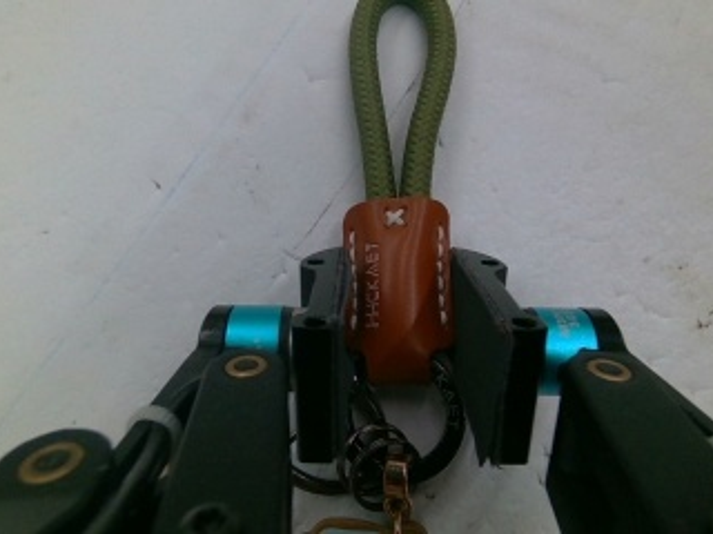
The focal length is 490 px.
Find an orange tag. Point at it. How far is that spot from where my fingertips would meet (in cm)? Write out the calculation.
Where the fingertips would meet: at (393, 298), depth ≈ 11.4 cm
Orange tag: at (399, 317), depth ≈ 8.7 cm
Ahead = object depth − fingertip depth = 8.7 − 11.4 = -2.7 cm
Right of the fingertips ≈ -0.1 cm
Down from the fingertips ≈ 0.2 cm
Total distance = √(ahead² + right² + down²) = √((-2.7)² + (-0.1)² + 0.2²) = 2.7 cm
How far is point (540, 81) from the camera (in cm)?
12.6
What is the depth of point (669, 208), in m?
0.118
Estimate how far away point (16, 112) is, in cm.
12.4
